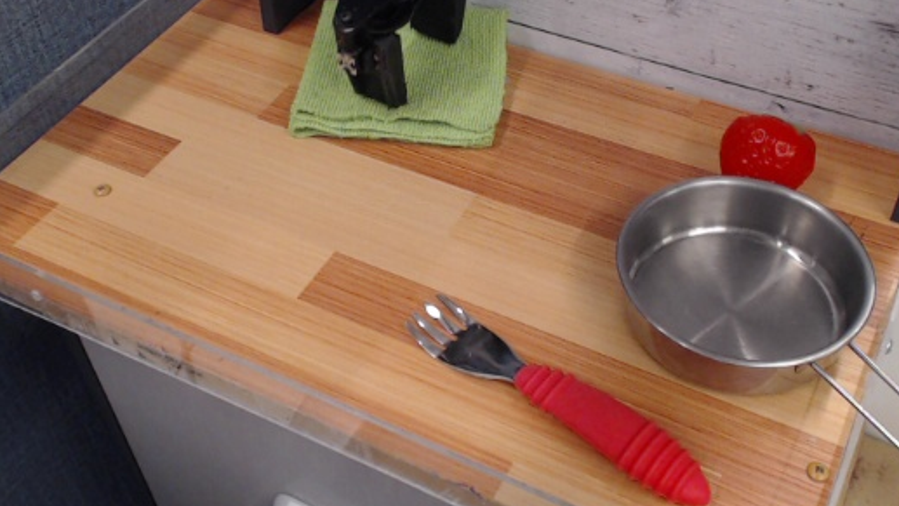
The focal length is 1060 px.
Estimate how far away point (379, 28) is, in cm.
48.7
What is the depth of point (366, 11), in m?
0.473
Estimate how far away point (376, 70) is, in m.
0.495
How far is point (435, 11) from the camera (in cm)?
54.6
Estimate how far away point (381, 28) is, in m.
0.487
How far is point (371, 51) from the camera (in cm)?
48.7
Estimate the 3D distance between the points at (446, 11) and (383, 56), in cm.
6.9
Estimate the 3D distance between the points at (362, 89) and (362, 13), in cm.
6.2
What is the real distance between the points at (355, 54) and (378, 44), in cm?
1.1
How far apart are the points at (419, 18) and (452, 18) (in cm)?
2.2
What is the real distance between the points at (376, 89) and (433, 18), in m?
0.056
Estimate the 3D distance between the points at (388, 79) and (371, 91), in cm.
2.8
